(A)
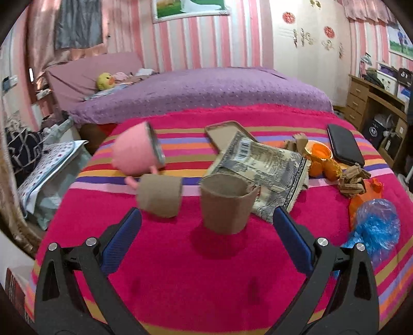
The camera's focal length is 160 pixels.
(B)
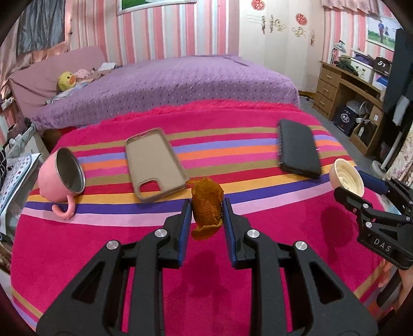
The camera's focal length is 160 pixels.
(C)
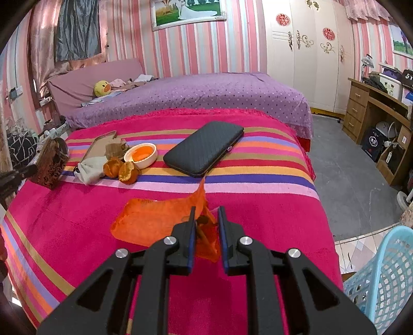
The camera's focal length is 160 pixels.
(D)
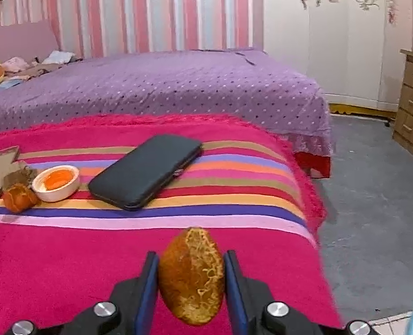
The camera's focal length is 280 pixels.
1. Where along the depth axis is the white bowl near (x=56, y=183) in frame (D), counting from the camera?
12.3 in
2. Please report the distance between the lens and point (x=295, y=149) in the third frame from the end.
9.7 in
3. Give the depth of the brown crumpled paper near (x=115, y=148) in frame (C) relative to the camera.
9.9 in
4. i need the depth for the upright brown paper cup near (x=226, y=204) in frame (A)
5.4 in
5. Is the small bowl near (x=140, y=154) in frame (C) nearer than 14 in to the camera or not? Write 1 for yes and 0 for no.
1
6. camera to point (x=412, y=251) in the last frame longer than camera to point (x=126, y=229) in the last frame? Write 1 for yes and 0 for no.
1
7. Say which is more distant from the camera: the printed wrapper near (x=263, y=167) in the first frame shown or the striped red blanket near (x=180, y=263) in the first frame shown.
the printed wrapper
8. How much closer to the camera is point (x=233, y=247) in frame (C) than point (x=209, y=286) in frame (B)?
1.8 in
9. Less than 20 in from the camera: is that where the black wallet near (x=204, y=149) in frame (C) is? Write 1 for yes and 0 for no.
1
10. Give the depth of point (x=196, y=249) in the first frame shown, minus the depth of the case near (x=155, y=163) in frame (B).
-3.7 in
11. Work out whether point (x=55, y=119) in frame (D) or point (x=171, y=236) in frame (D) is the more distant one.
point (x=55, y=119) in frame (D)
